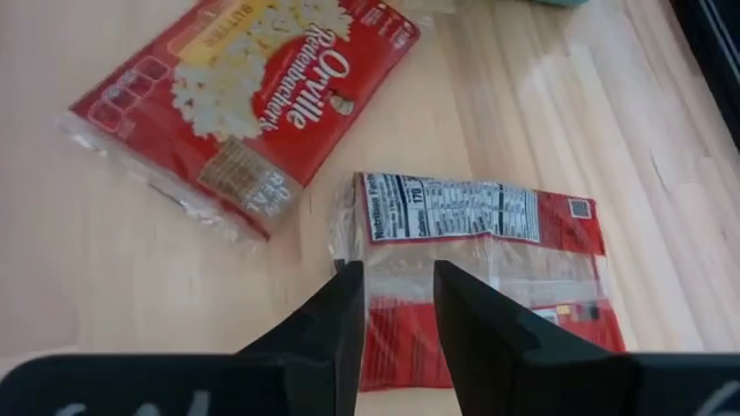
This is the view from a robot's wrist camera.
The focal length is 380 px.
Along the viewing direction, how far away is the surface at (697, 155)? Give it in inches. 12.0
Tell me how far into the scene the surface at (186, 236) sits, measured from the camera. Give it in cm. 16.9
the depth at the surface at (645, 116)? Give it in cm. 29.8
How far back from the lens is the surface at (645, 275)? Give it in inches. 9.8
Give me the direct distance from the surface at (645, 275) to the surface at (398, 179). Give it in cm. 18.7
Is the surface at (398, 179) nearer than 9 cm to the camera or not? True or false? False.
